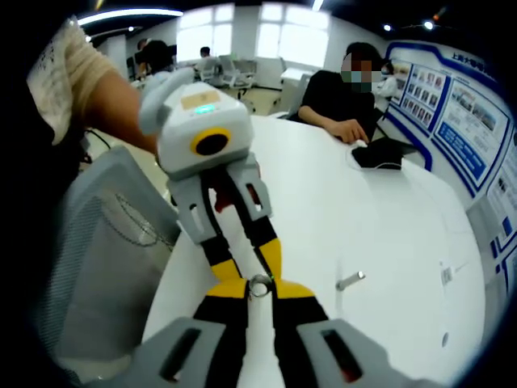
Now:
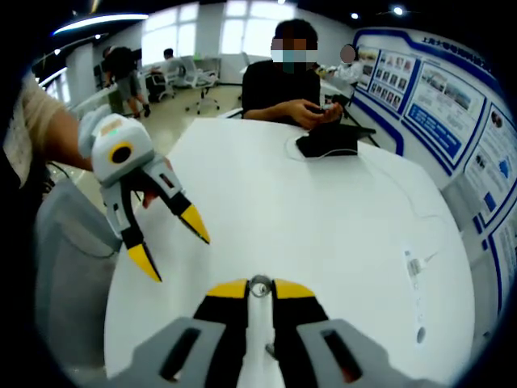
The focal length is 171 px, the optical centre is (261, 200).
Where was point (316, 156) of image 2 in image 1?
[370, 167]
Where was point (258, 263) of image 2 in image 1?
[333, 261]
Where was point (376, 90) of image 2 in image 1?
[407, 106]
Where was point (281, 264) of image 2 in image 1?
[351, 263]
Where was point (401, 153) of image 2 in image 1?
[431, 171]
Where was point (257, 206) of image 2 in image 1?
[327, 208]
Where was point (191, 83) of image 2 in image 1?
[228, 83]
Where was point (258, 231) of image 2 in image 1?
[331, 231]
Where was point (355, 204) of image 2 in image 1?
[403, 215]
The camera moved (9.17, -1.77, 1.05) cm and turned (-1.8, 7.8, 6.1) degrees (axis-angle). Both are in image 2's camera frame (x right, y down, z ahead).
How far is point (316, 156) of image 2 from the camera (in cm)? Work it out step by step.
In image 1: (370, 167)
Lens distortion: too large to triangulate
Depth ≈ 44.0 cm
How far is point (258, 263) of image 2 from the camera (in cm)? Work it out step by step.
In image 1: (333, 261)
Lens distortion: too large to triangulate
Depth ≈ 24.4 cm
